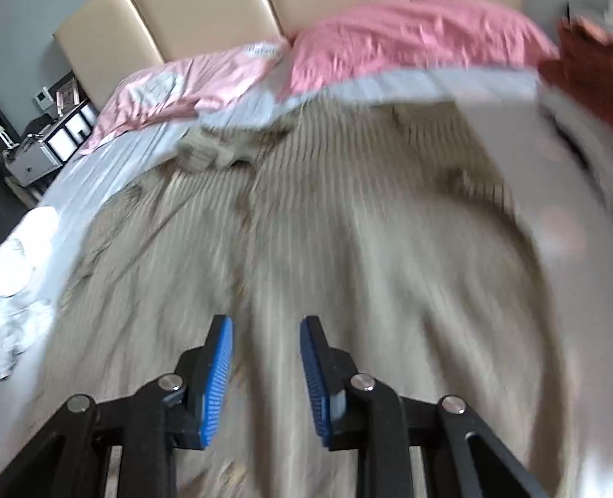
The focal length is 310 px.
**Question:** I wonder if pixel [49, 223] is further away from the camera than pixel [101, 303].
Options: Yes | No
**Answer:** Yes

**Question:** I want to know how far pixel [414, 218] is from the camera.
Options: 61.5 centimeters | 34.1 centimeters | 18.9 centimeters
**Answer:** 34.1 centimeters

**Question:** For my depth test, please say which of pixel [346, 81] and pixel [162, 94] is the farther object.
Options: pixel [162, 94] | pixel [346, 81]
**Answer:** pixel [162, 94]

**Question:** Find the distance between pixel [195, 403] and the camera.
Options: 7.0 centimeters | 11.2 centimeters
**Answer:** 7.0 centimeters

